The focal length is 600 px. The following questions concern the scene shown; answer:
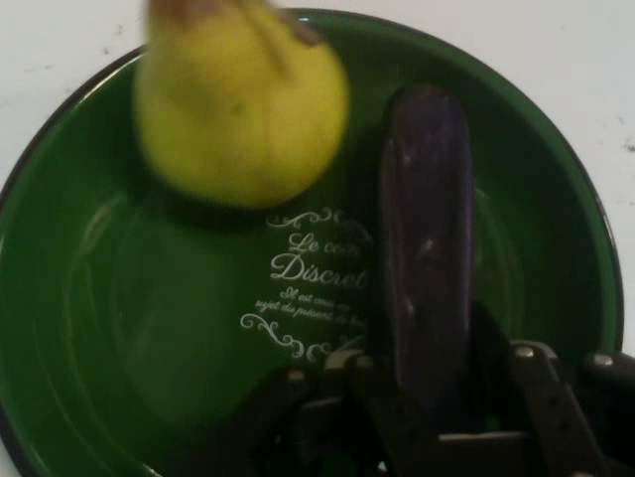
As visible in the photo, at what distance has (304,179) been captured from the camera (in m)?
0.219

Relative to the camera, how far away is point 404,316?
0.540 ft

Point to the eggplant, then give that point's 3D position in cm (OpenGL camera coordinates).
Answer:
(425, 229), at (3.1, 0.3, -17.3)

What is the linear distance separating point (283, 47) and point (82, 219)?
103mm

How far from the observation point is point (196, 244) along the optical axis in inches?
9.54

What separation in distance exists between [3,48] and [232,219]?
0.141m

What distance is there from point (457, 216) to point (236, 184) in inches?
3.12

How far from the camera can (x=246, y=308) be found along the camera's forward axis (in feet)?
0.765

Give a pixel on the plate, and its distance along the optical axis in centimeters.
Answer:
(110,329), 22.4 centimeters

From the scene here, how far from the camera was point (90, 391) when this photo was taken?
209 mm

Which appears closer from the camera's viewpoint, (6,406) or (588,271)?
(6,406)

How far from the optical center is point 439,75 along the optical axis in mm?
258

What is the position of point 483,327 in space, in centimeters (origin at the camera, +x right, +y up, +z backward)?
(4.4, -2.4, -16.1)

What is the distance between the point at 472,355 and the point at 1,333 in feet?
0.489

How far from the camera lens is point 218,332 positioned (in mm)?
228

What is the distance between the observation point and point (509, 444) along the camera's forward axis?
0.110 m

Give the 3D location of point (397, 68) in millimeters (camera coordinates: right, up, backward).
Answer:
(34, 74, -262)

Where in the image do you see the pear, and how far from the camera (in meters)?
(242, 108), 0.195 meters

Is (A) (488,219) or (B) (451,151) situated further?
(A) (488,219)

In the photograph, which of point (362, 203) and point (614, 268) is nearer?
point (614, 268)
